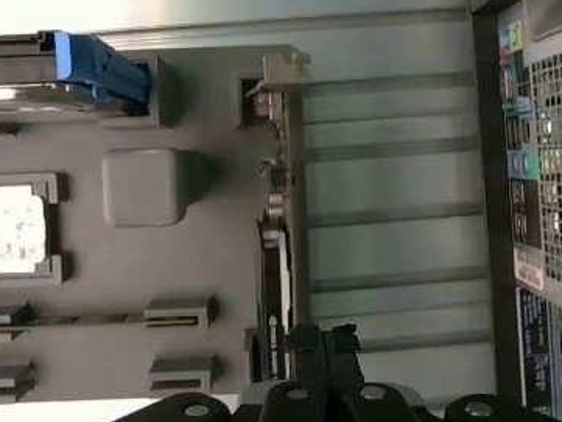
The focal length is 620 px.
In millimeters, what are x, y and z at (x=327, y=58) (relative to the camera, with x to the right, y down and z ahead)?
(28, -92, 364)

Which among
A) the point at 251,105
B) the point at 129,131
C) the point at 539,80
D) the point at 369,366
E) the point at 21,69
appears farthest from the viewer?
the point at 369,366

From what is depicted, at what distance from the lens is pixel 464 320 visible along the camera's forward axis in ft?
1.240

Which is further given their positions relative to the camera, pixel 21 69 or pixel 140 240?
pixel 140 240

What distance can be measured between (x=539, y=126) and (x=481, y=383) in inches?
6.53

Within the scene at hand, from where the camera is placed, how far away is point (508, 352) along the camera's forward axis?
0.364 m

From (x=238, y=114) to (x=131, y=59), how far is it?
0.063 m

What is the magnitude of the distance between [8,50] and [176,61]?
0.508 ft

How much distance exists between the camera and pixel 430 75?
36.4 centimetres

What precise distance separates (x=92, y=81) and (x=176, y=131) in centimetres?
14.3

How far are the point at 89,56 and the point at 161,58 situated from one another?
120 mm

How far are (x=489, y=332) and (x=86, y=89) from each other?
277 millimetres

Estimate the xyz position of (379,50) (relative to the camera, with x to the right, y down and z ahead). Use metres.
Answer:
(0.059, -0.097, 0.363)

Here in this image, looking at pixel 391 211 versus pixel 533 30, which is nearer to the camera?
pixel 533 30

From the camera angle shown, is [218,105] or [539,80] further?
[218,105]

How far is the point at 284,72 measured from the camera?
9.45 inches

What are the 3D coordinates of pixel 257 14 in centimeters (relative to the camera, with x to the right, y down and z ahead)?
(-1.4, -11.8, 36.1)

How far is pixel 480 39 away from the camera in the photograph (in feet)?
1.128

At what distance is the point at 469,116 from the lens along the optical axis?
0.366m

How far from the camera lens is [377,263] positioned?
0.376 meters

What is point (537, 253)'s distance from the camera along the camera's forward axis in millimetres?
322

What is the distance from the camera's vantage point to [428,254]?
375mm

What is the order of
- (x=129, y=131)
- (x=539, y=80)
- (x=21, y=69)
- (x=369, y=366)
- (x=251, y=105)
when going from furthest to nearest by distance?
(x=369, y=366) → (x=129, y=131) → (x=251, y=105) → (x=539, y=80) → (x=21, y=69)
